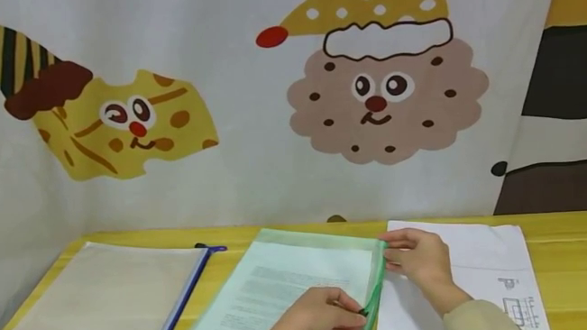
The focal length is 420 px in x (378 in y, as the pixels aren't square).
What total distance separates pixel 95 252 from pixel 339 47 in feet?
1.772

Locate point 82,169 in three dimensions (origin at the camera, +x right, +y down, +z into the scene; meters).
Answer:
(-0.328, 0.008, 0.677)

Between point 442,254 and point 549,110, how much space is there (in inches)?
10.86

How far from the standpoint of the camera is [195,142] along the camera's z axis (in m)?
0.636

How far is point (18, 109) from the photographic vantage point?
1.949 ft

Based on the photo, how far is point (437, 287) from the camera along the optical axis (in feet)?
1.573

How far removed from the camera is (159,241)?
0.785 metres

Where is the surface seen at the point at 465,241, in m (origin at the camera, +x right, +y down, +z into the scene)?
(0.274, 0.135, 0.659)

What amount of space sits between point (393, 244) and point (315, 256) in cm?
12.3

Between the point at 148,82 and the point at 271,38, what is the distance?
0.592 feet

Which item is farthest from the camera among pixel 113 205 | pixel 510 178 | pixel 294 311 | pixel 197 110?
pixel 113 205

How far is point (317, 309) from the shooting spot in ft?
1.570

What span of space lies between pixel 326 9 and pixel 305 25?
32 mm

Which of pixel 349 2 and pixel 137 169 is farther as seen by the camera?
pixel 137 169

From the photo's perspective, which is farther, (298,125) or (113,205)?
(113,205)

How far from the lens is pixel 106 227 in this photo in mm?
783

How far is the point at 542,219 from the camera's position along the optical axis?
26.77 inches

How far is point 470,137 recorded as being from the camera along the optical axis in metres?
0.605

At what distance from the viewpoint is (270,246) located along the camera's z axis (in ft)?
2.242

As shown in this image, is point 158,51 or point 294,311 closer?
point 294,311

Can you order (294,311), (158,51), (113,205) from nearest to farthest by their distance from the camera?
(294,311), (158,51), (113,205)

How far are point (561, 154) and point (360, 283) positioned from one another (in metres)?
0.377

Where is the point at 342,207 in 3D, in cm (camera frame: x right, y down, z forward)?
(8.3, 7.9, 71.8)
